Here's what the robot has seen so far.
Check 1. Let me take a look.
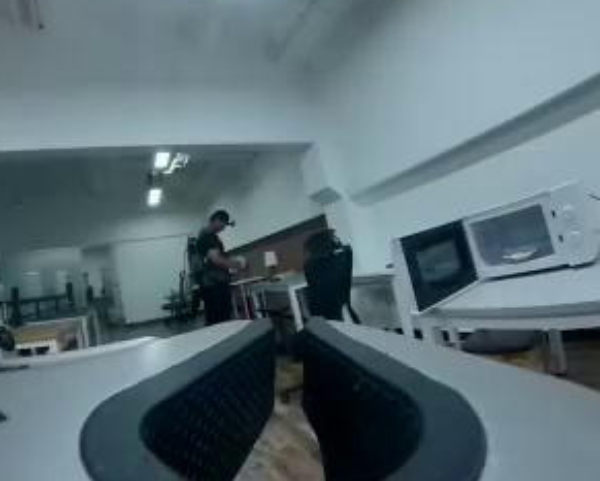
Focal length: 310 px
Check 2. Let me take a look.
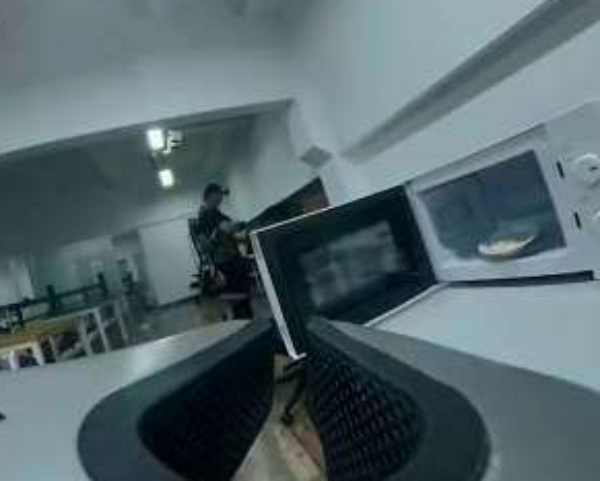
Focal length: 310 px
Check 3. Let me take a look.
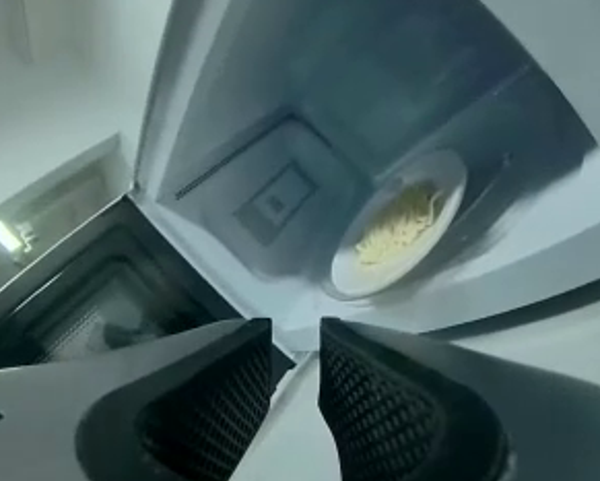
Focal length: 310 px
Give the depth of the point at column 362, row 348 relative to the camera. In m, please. 0.10
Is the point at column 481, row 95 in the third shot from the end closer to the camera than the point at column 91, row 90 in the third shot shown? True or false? true
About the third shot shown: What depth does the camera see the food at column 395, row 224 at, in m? 0.21
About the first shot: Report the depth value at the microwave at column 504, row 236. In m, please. 1.01
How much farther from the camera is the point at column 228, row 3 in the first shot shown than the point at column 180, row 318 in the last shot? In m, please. 1.89
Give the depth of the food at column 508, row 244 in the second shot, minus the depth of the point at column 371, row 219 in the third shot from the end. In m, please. -2.59
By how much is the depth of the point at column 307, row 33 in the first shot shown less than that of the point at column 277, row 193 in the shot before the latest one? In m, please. 1.42
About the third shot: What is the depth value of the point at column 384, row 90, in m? 0.35
